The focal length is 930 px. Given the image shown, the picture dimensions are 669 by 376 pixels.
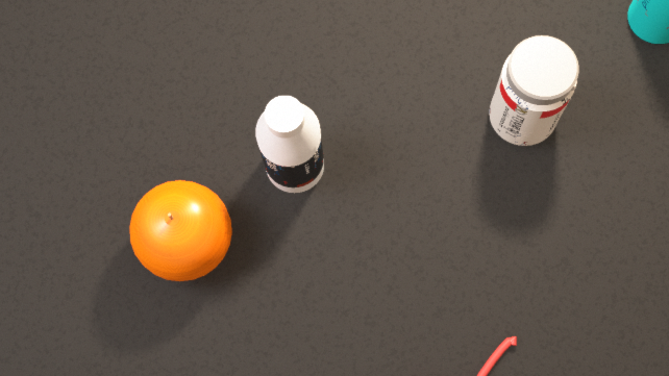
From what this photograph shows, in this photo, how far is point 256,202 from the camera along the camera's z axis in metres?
0.82

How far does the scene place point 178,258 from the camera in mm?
736

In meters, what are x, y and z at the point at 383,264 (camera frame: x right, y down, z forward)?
(0.042, 0.065, 0.797)

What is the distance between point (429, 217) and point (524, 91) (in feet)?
0.47

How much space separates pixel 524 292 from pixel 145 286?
0.32m

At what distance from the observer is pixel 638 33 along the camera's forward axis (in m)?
0.85

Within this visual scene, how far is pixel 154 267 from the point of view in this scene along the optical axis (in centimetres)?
74.5

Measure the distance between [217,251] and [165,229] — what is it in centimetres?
4.6

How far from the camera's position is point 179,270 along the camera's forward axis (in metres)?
0.74

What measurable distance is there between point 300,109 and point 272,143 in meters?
0.04

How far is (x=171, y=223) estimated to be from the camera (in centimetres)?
73.3

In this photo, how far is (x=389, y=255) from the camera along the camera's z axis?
0.80 m

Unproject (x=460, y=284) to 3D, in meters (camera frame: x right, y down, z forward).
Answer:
(0.107, 0.082, 0.789)

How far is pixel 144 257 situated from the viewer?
745mm
